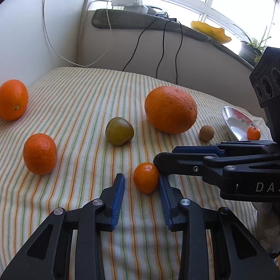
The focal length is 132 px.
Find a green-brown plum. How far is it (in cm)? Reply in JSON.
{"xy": [119, 131], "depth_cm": 13.5}
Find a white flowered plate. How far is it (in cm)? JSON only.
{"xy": [238, 124], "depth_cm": 24.9}
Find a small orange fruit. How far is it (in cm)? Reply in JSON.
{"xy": [253, 133], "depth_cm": 21.5}
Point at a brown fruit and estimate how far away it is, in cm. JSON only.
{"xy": [206, 133], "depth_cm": 18.1}
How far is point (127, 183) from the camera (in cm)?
12.0
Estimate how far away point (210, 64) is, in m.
0.400
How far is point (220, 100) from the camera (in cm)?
35.0
